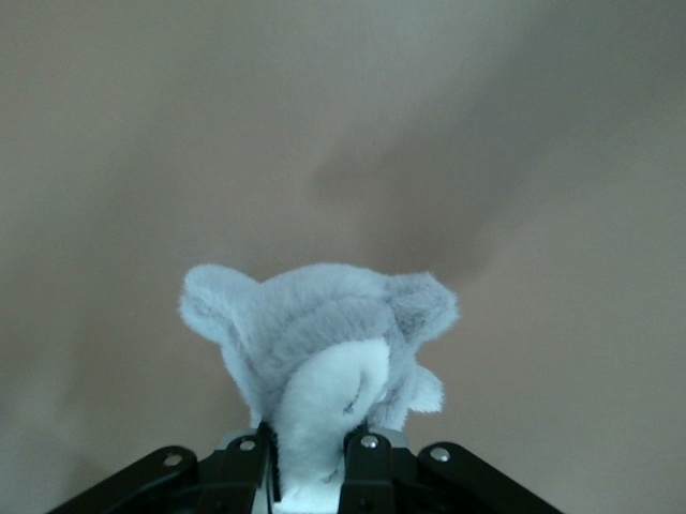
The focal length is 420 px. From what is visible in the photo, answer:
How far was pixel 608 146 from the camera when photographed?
0.831 ft

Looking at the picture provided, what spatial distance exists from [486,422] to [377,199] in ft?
0.617

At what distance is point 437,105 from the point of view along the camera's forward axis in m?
0.251

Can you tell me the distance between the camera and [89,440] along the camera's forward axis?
1.083 feet

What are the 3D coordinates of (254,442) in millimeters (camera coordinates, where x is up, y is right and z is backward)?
(-53, -26, -118)

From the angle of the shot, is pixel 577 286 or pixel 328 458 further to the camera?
pixel 577 286

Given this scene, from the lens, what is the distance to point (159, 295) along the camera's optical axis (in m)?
0.290

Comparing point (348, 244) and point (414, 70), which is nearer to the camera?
point (414, 70)

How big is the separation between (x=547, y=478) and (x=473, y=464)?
0.283 meters

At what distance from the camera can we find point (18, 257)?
28.9cm

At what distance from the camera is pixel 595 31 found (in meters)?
0.236

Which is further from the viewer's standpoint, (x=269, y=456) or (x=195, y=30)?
(x=195, y=30)

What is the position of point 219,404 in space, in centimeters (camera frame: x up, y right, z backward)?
(-11.1, -9.6, -31.5)

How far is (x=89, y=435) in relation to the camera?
1.078 ft

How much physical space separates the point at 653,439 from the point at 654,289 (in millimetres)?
124

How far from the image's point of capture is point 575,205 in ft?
0.868

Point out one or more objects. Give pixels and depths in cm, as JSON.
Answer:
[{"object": "plush toy", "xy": [322, 343], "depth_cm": 13.5}]

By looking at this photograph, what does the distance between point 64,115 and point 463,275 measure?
0.278 m
